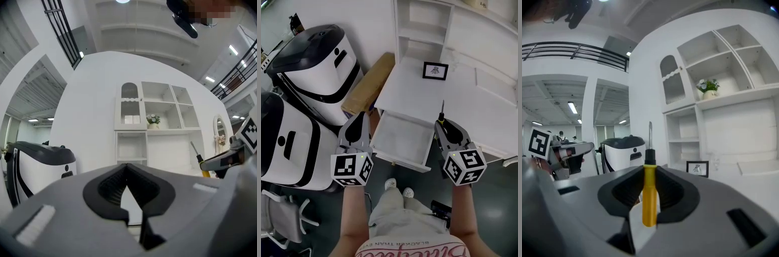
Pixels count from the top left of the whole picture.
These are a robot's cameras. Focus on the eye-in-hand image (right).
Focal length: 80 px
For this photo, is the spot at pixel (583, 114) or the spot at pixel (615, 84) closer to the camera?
the spot at pixel (583, 114)
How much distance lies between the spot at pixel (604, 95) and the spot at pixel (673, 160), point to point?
Best guess: 258.6 cm.
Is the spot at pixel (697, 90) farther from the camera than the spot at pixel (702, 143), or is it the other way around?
My answer is the spot at pixel (697, 90).
